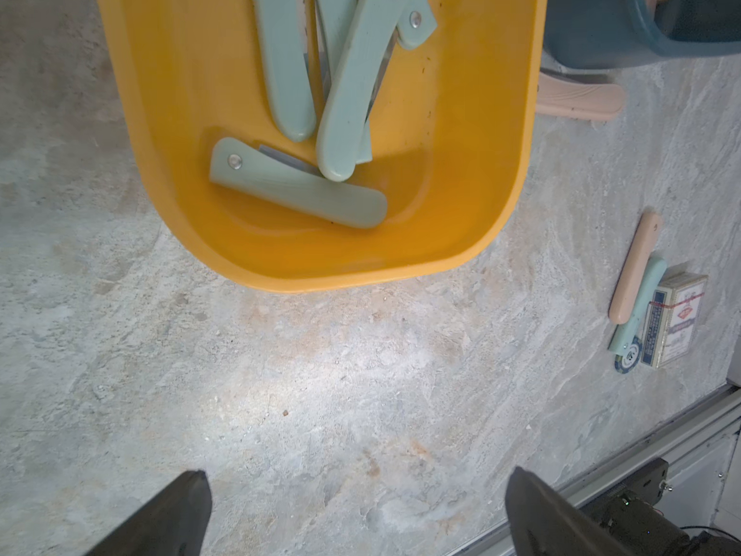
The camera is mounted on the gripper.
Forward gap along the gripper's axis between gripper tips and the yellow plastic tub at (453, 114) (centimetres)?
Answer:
14.5cm in the pointing direction.
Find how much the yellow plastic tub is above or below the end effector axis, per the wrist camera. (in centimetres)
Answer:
It's 9.3cm up.
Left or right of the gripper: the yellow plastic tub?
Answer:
right
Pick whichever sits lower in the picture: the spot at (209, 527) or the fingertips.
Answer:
In the picture, the spot at (209, 527) appears lower than the fingertips.
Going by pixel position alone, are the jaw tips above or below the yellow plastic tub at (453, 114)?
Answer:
In the image, the jaw tips are below the yellow plastic tub at (453, 114).
